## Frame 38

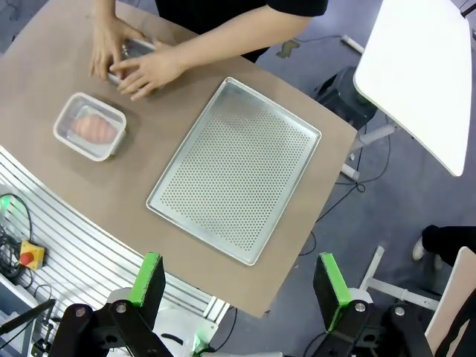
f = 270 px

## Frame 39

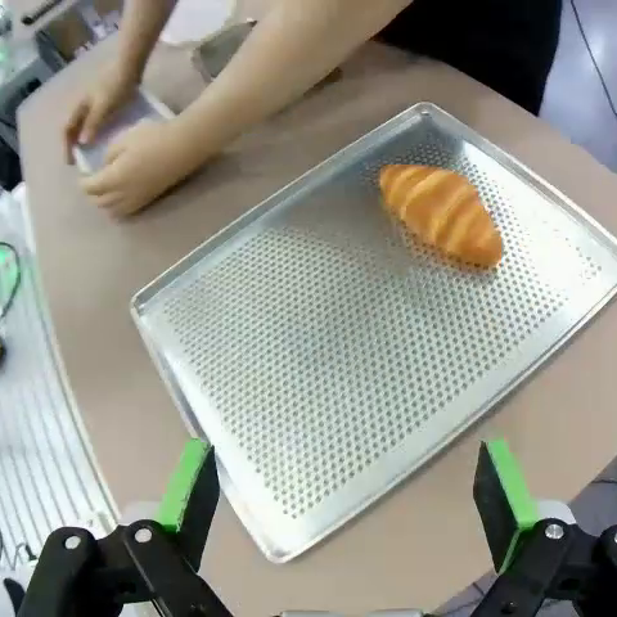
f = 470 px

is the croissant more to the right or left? right
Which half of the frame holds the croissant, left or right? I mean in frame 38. left
